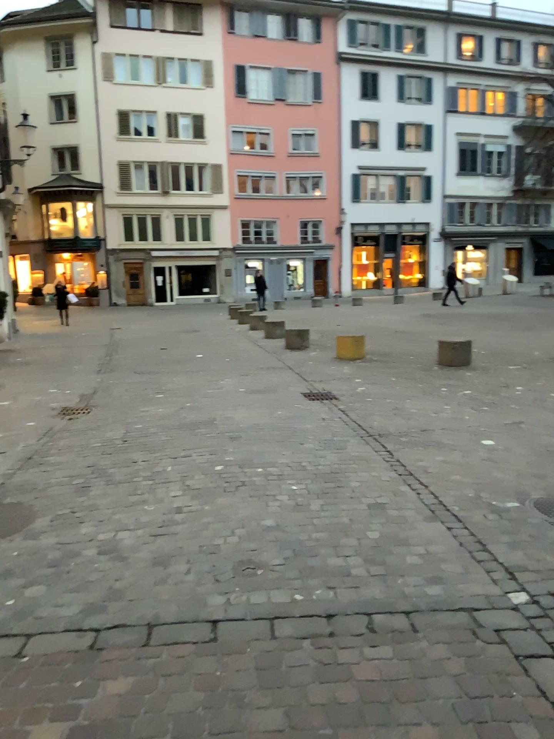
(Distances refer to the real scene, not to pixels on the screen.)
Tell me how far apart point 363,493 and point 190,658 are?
74.8 inches

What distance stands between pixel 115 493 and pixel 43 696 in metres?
2.03

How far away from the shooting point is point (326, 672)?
2100mm

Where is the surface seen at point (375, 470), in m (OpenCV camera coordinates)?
(0.71, 0.78, 4.34)

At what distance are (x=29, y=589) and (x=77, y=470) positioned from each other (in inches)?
72.4

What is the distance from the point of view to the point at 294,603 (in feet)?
8.43

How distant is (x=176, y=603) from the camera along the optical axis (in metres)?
2.60

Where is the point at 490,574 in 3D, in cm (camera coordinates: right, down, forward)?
(98, 97, 279)

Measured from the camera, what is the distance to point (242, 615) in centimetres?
249

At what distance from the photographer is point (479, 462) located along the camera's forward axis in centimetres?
443

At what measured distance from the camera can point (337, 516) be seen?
3508 mm

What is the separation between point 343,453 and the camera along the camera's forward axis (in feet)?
15.6

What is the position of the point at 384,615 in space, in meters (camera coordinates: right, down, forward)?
(0.44, 1.02, 2.46)

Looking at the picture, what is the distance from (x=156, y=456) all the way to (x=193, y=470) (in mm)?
519

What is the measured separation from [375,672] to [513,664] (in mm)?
493

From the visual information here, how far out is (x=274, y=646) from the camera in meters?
2.26

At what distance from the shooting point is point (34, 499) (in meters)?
4.03

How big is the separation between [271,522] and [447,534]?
0.96m
